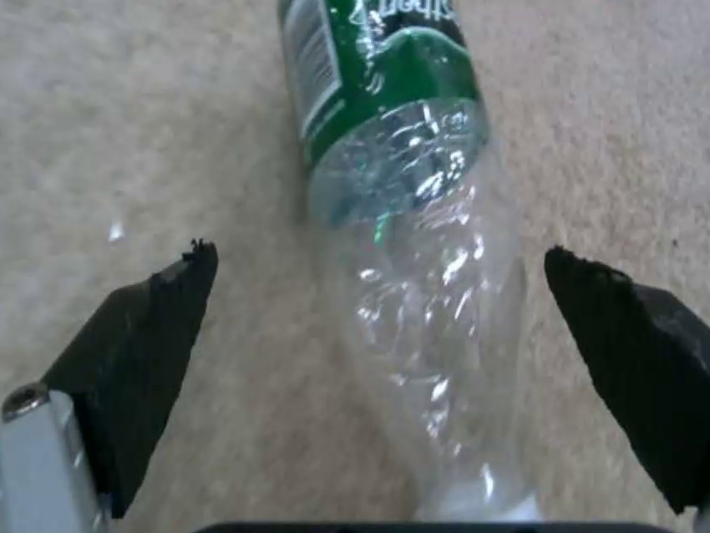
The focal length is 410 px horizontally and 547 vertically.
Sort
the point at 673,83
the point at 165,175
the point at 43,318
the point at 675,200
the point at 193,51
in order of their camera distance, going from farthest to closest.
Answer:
1. the point at 673,83
2. the point at 675,200
3. the point at 193,51
4. the point at 165,175
5. the point at 43,318

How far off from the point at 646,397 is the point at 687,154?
20.4 cm

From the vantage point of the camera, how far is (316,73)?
12.5 cm

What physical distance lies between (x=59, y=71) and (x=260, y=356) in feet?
0.349

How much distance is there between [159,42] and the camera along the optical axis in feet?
0.518

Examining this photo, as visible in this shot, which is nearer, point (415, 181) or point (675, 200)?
point (415, 181)

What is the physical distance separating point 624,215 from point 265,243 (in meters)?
0.172

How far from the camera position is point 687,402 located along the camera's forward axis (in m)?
0.077

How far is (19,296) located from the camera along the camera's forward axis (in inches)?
4.47

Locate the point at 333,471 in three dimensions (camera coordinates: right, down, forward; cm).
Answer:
(-0.6, 4.5, 12.0)

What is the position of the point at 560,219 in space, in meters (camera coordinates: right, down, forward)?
(0.092, -0.016, 0.183)

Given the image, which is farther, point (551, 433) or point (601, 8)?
point (601, 8)

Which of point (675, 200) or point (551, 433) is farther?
point (675, 200)

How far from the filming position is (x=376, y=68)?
11.8cm

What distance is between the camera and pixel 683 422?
0.258 feet

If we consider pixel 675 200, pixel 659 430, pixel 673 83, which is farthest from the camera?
pixel 673 83

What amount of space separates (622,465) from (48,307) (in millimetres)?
193

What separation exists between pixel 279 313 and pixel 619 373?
9.4 cm

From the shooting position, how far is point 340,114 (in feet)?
0.397

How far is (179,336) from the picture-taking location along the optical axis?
3.66 inches

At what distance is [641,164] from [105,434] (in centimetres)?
25.2

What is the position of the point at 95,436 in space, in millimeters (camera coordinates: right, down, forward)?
(-42, 21, 66)

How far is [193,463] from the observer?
11.1 cm
